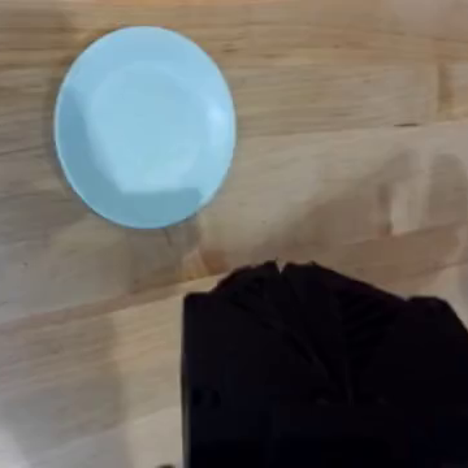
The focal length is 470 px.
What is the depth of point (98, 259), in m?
0.288
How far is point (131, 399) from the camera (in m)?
0.321
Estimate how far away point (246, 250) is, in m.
0.337
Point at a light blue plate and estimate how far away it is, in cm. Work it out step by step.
Location: (144, 115)
Endpoints: (144, 27), (144, 228)
Apparent size = 228 − 27 = 201 px
True size ≈ 11.4 cm
Distance = focal length × true size ÷ apparent size = 470 × 11.4 ÷ 201 = 26.7 cm
